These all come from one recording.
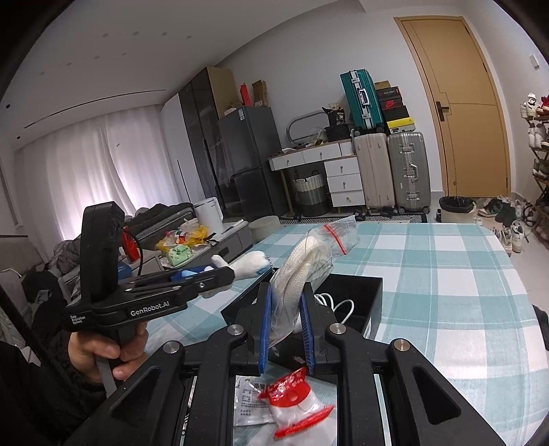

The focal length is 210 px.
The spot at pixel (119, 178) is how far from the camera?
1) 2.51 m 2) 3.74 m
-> 1)
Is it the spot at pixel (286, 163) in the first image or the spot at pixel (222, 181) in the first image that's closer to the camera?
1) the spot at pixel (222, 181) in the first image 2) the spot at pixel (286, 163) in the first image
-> 2)
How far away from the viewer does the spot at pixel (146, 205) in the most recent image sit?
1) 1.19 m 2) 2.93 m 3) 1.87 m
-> 2)
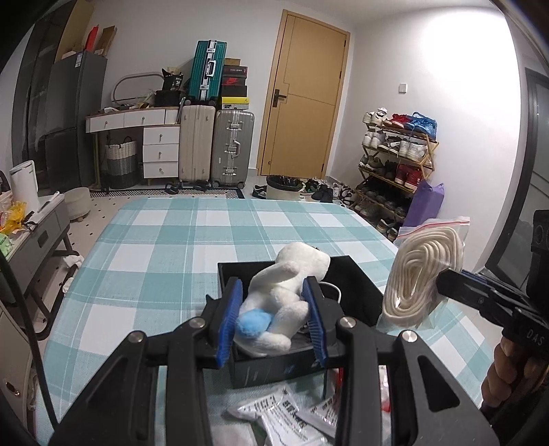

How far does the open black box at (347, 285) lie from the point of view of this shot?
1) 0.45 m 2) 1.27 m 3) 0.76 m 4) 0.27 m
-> 4)
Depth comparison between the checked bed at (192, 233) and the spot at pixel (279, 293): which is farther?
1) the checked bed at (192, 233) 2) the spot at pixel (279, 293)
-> 1)
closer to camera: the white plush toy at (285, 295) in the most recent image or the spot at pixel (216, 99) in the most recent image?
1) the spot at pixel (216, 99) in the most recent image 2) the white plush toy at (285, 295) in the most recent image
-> 2)
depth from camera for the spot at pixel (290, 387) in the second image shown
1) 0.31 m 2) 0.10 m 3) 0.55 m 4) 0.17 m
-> 4)
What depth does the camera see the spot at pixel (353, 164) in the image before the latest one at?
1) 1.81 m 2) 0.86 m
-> 1)
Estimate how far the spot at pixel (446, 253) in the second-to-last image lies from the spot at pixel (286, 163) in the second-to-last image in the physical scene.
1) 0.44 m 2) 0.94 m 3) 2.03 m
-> 3)
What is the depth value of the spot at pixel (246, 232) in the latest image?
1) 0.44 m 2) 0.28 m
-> 1)
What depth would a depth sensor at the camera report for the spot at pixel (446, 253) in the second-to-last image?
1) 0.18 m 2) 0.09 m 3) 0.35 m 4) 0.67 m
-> 3)
